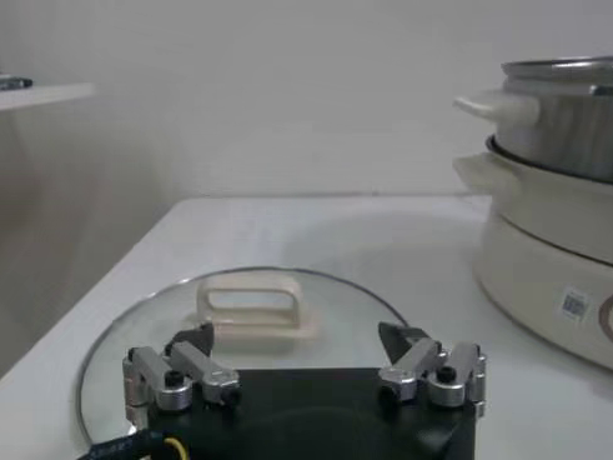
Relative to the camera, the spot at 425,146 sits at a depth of 27.8 in.
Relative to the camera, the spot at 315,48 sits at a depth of 25.7 in.
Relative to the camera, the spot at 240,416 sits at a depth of 5.4 in.
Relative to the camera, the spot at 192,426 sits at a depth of 5.2 in.
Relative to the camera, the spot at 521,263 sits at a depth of 14.1 in.
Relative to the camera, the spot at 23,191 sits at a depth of 30.5 in.
